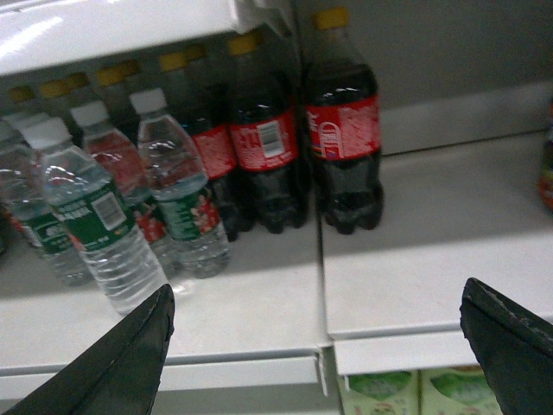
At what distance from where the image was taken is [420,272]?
0.342m

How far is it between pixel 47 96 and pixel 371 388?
485 millimetres

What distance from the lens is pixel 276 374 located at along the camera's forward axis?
32.8 cm

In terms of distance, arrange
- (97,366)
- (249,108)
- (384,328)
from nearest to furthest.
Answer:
(97,366) < (384,328) < (249,108)

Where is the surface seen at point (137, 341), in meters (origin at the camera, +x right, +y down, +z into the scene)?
(-0.032, 0.028, 0.077)

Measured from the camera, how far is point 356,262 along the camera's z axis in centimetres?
37.4

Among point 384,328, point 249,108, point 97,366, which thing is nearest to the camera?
point 97,366

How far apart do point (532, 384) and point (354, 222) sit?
340 mm

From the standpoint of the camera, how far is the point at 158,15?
0.511 ft

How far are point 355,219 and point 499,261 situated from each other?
0.152 m

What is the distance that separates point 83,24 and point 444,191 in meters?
0.424

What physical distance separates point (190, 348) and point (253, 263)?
0.402 ft

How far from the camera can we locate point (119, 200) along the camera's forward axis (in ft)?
1.093

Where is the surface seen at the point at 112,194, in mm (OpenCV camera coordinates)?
(-160, -20, 324)

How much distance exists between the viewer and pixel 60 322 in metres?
0.392

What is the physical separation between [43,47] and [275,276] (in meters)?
0.290

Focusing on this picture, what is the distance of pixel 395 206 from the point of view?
44.4 cm

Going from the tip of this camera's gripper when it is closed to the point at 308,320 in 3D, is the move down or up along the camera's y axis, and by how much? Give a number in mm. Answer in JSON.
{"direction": "down", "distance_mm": 79}

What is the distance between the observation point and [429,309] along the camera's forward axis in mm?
304

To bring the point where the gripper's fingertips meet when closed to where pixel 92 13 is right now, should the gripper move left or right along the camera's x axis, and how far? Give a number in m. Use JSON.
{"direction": "left", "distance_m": 0.109}

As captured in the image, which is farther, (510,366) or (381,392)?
(381,392)

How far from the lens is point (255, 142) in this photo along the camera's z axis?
397 millimetres

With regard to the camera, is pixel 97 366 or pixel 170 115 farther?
pixel 170 115

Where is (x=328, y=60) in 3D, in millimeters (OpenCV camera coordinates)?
(48, -161, 356)

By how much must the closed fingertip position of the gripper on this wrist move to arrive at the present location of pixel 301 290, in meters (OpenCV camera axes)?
(0.011, 0.057, 0.269)

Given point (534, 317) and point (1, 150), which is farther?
point (1, 150)

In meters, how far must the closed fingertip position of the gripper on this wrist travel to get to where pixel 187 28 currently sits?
0.141
